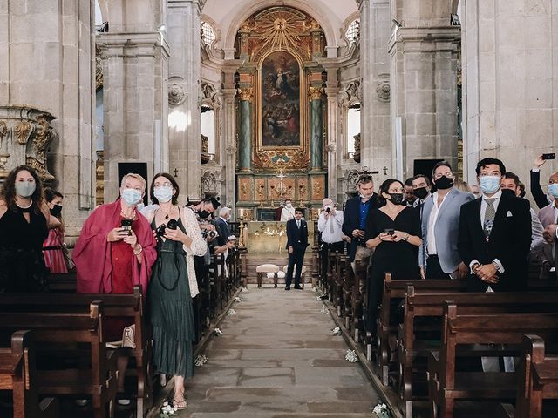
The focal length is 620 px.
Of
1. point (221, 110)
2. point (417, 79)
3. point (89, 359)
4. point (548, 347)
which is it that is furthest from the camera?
point (221, 110)

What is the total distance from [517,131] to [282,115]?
66.3ft

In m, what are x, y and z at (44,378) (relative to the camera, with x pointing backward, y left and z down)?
(-3.39, 1.28, 0.93)

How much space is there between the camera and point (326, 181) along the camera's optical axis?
1030 inches

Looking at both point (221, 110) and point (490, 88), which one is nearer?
point (490, 88)

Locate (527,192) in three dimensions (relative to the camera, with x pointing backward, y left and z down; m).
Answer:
(-7.38, -2.96, -0.19)

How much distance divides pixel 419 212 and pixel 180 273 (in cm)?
276

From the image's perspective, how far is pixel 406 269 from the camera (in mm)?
5750

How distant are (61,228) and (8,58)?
2878 millimetres

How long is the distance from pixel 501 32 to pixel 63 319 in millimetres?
6337

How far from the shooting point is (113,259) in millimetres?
4441

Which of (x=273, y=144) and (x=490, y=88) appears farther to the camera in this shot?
(x=273, y=144)

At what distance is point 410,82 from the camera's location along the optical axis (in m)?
12.5

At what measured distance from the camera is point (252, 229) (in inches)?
768

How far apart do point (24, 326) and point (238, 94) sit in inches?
955

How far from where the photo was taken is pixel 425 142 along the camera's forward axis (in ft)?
41.3

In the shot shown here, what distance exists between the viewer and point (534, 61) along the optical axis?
749cm

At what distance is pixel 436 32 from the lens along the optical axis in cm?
1230

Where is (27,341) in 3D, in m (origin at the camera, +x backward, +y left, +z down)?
(-2.38, 0.97, 0.51)

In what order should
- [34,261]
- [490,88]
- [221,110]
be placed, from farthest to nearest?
[221,110]
[490,88]
[34,261]

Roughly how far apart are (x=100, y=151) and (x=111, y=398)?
15.8 metres

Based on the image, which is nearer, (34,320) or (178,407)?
(34,320)

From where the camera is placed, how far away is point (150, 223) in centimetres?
471
